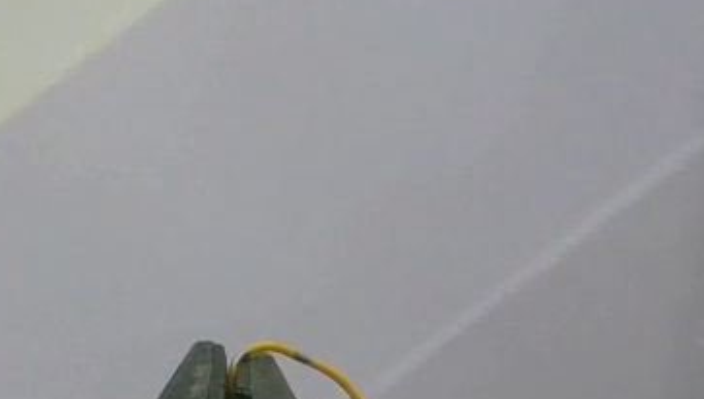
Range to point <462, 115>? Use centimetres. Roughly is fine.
71
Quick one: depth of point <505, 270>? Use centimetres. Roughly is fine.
70
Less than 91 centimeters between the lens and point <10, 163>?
yes
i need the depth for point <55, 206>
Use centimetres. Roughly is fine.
65
